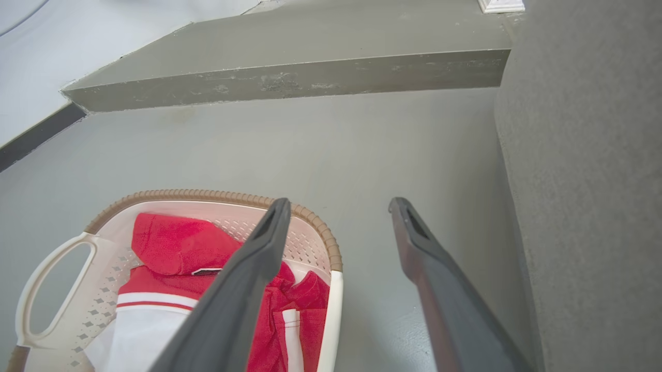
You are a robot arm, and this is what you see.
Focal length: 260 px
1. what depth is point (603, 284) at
122 millimetres.
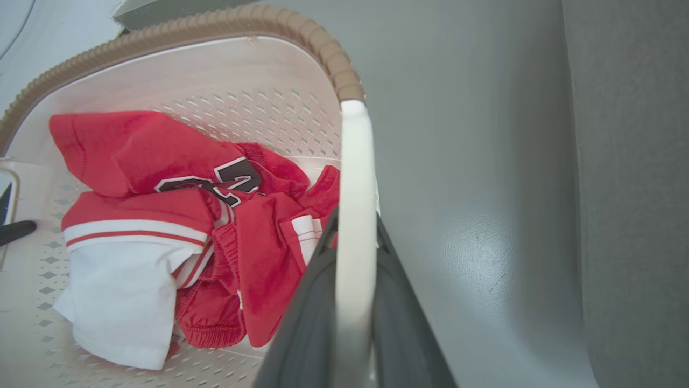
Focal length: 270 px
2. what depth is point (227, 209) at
223 millimetres.
